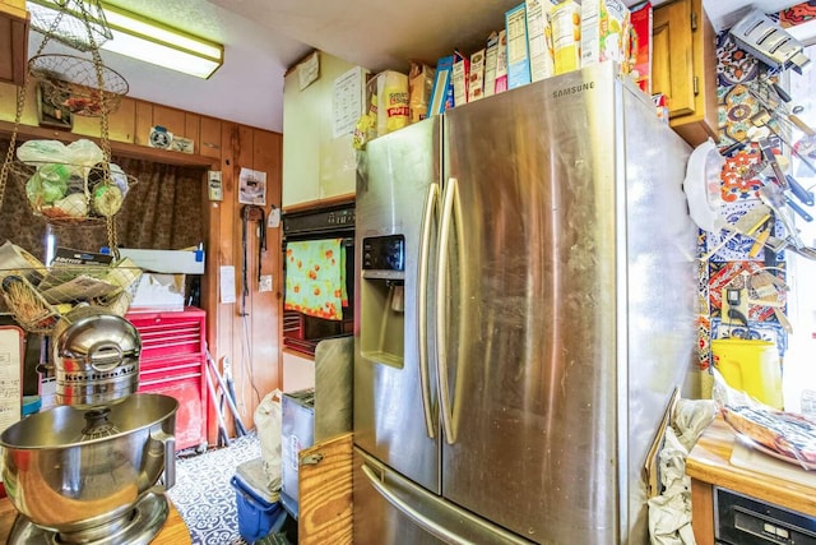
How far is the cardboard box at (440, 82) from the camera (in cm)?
135.9
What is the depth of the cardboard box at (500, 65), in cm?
118.1
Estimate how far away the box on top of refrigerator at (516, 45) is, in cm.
110.5
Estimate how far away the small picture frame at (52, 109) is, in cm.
239.5
